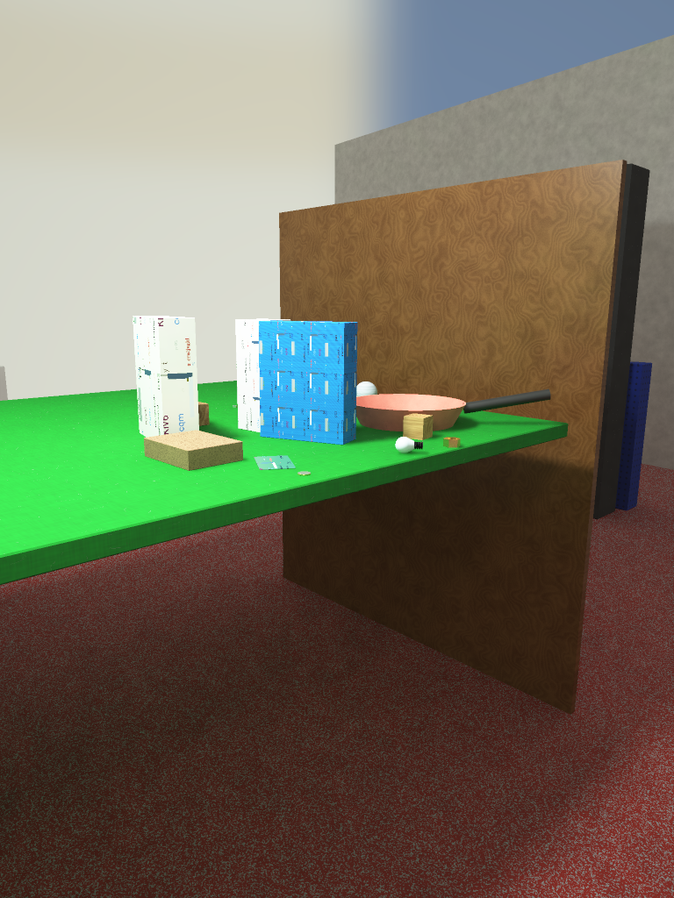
### How far into the scene is the bulb located at (407, 445), counting from the camera? Answer in centimetres. No need to be exact.
106 cm

### From where this photo was taken, how far away is the box located at (166, 374)? Answer in centimetres. No need to be exact.
107 cm

### between the pan located at (430, 402) and the surface at (274, 384) which is further from camera
the pan located at (430, 402)

